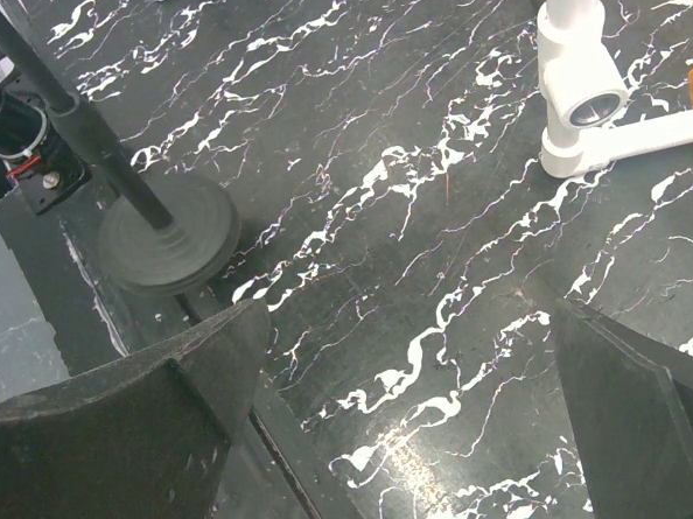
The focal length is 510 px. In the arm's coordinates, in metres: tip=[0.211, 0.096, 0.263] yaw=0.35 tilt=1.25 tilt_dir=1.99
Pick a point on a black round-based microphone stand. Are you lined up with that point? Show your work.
Black round-based microphone stand: pixel (168, 233)
Going straight down, the gripper lands at: (476, 387)
Error right in the image ≈ -0.225 m
Error up in the image ≈ 0.114 m
Image right, in the arm's axes = (cos(yaw), sin(yaw)) = (cos(0.35), sin(0.35)) = (0.939, 0.343)
Image up, in the arm's axes = (-sin(yaw), cos(yaw)) = (-0.343, 0.939)
Move = error right · image right + error up · image up = -0.225 · (0.939, 0.343) + 0.114 · (-0.343, 0.939) = (-0.250, 0.030) m
Goal = tip + move = (0.211, 0.096) + (-0.250, 0.030) = (-0.039, 0.126) m
Distance to move = √((-0.250)² + 0.030²) = 0.252 m
Lined up (within 0.02 m)? 0.252 ≥ 0.02, so no
